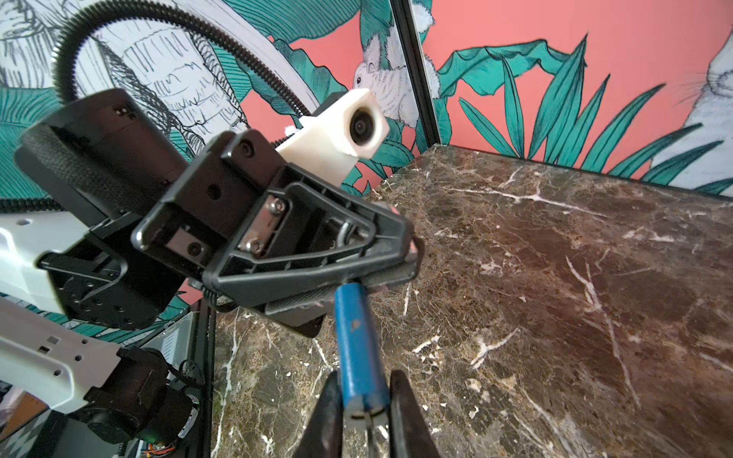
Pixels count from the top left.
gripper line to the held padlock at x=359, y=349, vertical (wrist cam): Up by 1 inch.
